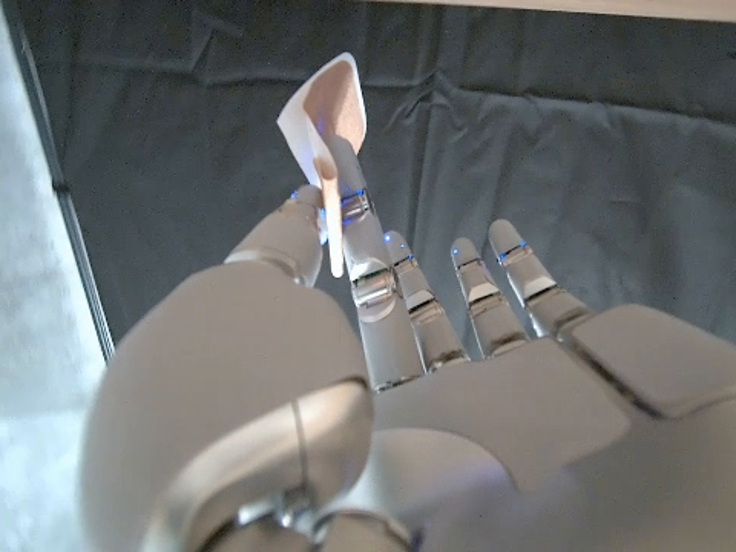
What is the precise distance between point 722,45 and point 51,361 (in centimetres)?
127.0

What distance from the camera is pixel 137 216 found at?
742 millimetres

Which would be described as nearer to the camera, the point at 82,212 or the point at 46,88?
the point at 46,88

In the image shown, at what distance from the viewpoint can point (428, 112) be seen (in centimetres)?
45.1

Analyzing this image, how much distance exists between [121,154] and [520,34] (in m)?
0.715

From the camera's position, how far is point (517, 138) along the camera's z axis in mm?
412

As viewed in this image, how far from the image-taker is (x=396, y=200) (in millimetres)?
502

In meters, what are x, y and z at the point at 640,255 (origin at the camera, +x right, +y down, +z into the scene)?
(0.334, -0.023, 0.383)

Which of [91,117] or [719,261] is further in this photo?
[91,117]

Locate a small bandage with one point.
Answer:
[325,111]

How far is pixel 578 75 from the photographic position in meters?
0.369

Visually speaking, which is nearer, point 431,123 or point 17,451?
point 431,123

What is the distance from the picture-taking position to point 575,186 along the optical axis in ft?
1.299

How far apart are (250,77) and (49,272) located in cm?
64.3

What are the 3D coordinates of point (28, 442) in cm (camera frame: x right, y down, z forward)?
(-75.4, 34.6, 85.5)

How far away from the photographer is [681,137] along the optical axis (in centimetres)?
34.0

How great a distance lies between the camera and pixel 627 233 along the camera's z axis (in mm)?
383

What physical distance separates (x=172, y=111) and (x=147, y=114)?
0.183ft
